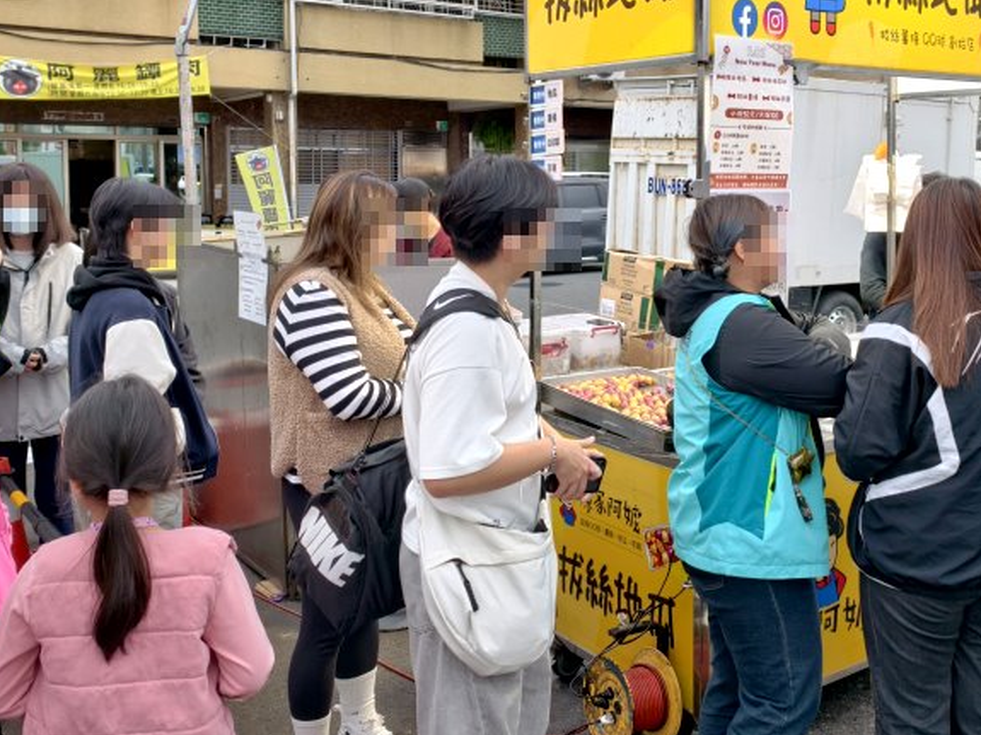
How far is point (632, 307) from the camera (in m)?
4.918
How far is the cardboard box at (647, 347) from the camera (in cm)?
490.8
